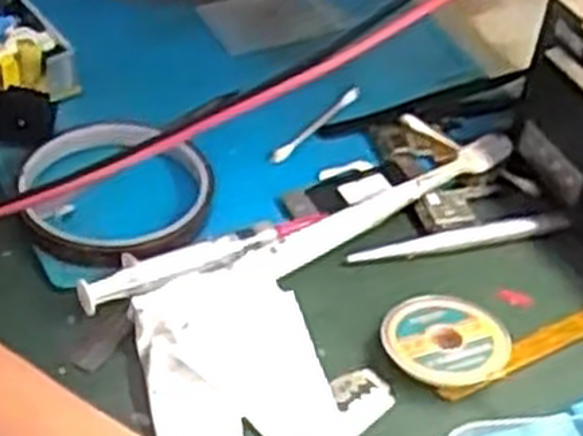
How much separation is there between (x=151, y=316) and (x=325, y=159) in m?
0.136

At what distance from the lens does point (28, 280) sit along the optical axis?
1.382 feet

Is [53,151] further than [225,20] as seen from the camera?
No

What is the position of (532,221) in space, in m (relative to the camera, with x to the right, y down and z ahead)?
(0.100, 0.002, 0.471)

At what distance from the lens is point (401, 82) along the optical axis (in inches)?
21.92

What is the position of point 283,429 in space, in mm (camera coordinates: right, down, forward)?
(-3, 76, 377)

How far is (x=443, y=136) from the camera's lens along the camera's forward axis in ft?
1.689

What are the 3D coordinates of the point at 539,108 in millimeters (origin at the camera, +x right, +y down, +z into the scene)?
(100, -44, 463)

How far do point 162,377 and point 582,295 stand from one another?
0.587 ft

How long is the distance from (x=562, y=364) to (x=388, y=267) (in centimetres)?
7.7

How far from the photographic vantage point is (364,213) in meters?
0.459

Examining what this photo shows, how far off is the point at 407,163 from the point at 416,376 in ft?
0.426

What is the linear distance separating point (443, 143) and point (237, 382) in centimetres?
17.6

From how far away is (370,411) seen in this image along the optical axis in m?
0.390

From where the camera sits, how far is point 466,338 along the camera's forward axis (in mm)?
406

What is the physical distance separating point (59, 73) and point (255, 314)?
0.568 feet

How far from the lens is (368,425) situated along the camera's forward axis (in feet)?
1.260

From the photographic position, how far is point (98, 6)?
59.9 centimetres

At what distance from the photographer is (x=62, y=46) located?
0.507 metres
